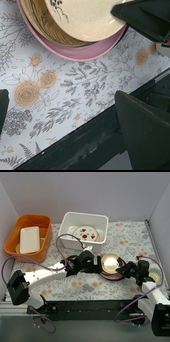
Is the black rail @ (104, 145) within a radius of 60 cm around the gripper fingertips?
Yes

Am I to the right of the pink plate @ (76, 53), meaning I should slide left?
No

How far left/right must the TCP travel to sit in line with the cream plate @ (80, 2)? In centimetres, please. Round it.
2 cm to the right

The tan ribbed plate @ (34, 16), left or right of the fingertips, and how much? In centimetres, please. Round it.
3 cm to the left

